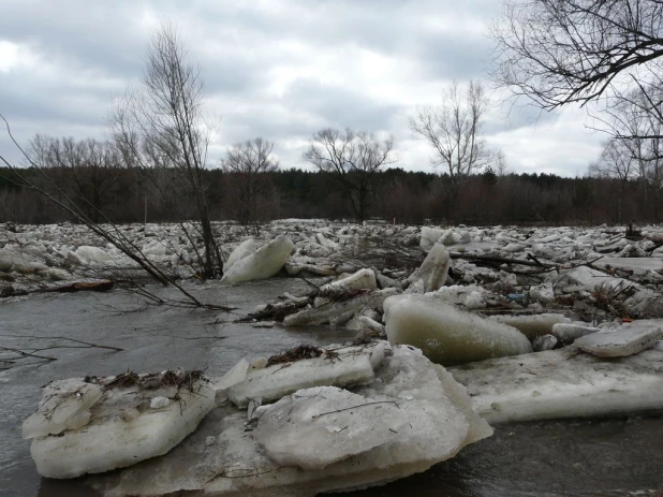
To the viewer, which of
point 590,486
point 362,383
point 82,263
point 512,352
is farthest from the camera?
point 82,263

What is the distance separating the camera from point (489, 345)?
3.05 metres

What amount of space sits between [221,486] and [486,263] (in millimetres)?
5380

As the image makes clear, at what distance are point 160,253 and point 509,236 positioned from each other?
395 inches

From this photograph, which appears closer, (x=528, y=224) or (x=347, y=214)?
(x=528, y=224)

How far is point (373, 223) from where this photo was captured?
28.9 metres

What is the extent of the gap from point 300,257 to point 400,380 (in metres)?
7.33

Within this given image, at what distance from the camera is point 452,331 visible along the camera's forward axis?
9.86ft

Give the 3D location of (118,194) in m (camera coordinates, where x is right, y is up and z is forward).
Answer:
(-15.72, 3.96, 34.97)

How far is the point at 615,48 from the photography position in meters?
5.81

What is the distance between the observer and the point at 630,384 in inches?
98.8

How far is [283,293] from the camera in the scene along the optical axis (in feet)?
22.0

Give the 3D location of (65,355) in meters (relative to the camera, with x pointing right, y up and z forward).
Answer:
(-2.26, -0.91, 4.04)

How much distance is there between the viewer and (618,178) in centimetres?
2600

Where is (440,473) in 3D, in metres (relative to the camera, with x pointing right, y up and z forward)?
(0.46, -0.96, 2.01)

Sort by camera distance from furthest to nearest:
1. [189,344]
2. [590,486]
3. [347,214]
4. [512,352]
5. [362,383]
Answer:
[347,214]
[189,344]
[512,352]
[362,383]
[590,486]

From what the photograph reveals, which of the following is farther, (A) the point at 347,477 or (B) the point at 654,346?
(B) the point at 654,346

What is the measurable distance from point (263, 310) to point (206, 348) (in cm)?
124

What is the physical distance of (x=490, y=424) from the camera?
239 centimetres

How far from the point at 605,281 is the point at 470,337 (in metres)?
2.53

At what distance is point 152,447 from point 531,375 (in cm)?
200

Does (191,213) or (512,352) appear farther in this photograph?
(191,213)

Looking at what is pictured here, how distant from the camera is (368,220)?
109 ft
